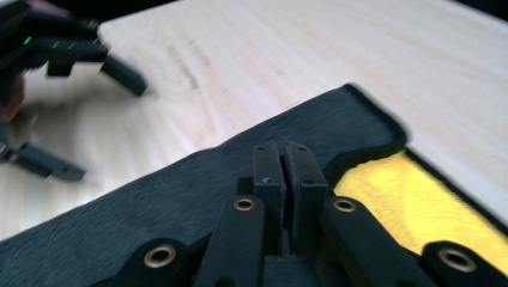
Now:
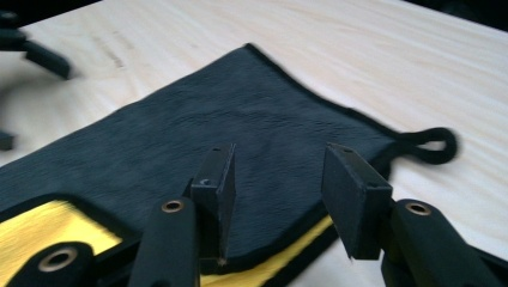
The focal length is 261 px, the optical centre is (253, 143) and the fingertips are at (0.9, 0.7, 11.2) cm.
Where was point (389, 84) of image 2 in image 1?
out of view
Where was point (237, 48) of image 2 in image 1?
[337, 87]
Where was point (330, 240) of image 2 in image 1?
out of view
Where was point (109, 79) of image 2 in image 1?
[183, 103]
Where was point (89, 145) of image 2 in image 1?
[162, 197]
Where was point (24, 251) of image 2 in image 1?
out of view
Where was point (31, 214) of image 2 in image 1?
out of view
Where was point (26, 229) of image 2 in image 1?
out of view
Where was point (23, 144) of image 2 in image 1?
[90, 174]
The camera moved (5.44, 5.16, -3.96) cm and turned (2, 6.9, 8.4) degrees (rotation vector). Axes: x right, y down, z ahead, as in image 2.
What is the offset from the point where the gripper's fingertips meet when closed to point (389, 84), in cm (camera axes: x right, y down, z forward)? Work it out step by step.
Same point in image 1: out of view, so can't triangulate
Estimated depth ≈ 24.0 cm
Right of the camera = (x - centre x) × depth / focal length = (389 - 253) × 24.0 / 261 = 12.5 cm
Down from the camera = (y - centre y) × depth / focal length = (84 - 143) × 24.0 / 261 = -5.4 cm
From the fingertips = (right, down, depth) - fingertips = (12.5, -5.4, 24.0) - (0.9, 0.7, 11.2) = (11.6, -6.1, 12.8) cm
If I closed now, would that point be between the fingertips? no
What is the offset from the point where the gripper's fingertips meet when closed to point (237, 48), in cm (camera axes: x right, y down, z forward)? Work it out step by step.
Same point in image 1: (337, 87)
Lens distortion: small
Without the rotation = (337, 87) rotated by (-2, -6.9, -8.4) degrees = (295, 89)
Parallax in x = 295 - 237 = 58 px
Pixels from centre = 295 - 253 = 42 px
Depth = (focal length × move right - pixels from centre × move ahead) / parallax = (261 × 5.44 - 42 × (-3.96)) / 58 = (1419.84 - (-166.32)) / 58 = 1586.16 / 58 = 27.3 cm
Right of the camera = (x - centre x) × depth / focal length = (237 - 253) × 27.3 / 261 = -1.7 cm
Down from the camera = (y - centre y) × depth / focal length = (48 - 143) × 27.3 / 261 = -9.9 cm
From the fingertips = (right, down, depth) - fingertips = (-1.7, -9.9, 27.3) - (0.9, 0.7, 11.2) = (-2.6, -10.6, 16.1) cm
If I closed now, would that point be between the fingertips? no
